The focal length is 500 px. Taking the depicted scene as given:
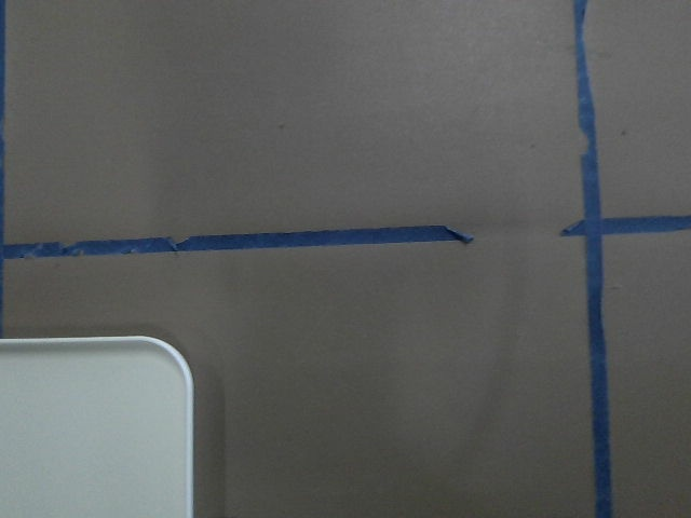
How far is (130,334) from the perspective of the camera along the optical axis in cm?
33.2

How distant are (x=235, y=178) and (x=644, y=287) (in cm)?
26.5

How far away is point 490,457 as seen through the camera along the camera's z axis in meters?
0.305

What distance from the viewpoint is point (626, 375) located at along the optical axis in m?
0.300

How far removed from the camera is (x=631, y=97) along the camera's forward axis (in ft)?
1.018

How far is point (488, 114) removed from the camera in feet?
1.043

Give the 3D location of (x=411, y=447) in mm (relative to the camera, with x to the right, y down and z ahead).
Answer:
(40, 118, 310)

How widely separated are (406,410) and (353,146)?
17.2 cm

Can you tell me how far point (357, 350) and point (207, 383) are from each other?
10.0cm

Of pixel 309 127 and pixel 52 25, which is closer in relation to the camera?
pixel 309 127

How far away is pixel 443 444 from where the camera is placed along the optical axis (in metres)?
0.309

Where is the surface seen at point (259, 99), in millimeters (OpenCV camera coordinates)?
(-58, -105, 333)

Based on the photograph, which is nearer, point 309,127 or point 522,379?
point 522,379

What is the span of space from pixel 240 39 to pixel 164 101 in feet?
0.218

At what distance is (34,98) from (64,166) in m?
0.055

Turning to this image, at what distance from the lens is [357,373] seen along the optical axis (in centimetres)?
31.6

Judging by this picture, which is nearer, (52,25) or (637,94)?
(637,94)

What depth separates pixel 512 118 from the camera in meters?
0.316

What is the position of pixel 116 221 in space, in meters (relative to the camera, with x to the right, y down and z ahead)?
(-0.156, -0.024, 0.338)

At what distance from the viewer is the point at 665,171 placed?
12.03 inches

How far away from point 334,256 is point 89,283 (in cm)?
16.7
